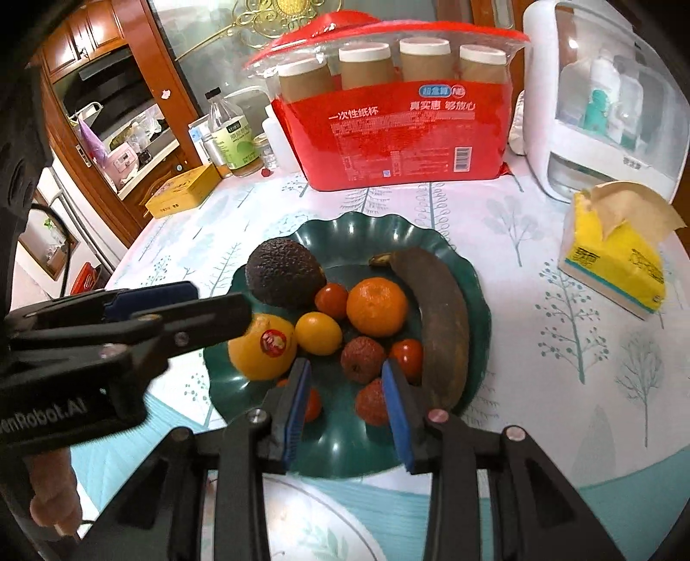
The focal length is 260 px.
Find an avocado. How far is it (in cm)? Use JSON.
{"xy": [282, 272], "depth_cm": 20.4}
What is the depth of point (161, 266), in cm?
35.8
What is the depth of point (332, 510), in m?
0.142
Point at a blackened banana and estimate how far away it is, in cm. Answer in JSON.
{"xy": [440, 319], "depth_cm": 16.5}
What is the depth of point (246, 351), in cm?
17.4
